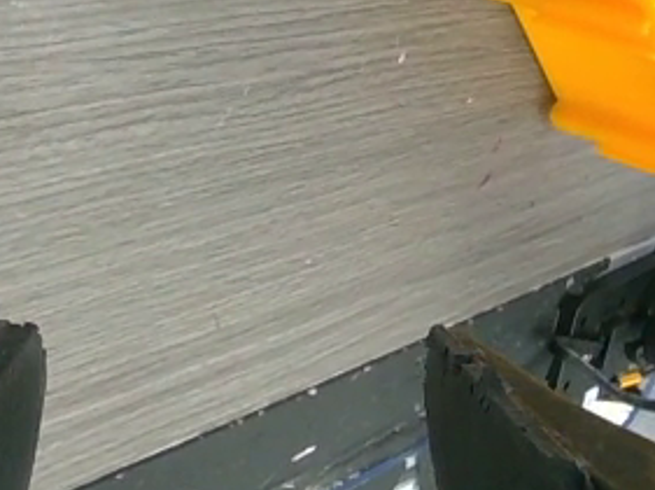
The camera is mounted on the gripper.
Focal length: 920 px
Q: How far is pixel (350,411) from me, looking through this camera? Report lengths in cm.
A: Pixel (350,411) sits about 38.4 centimeters away.
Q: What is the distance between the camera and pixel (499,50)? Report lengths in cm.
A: 36.0 centimeters.
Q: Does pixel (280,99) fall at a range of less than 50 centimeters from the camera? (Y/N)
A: Y
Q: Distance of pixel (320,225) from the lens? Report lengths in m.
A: Approximately 0.324 meters.
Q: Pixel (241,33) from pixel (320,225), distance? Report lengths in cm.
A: The distance is about 8.3 centimeters.
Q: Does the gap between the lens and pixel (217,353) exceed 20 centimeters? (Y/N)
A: Y
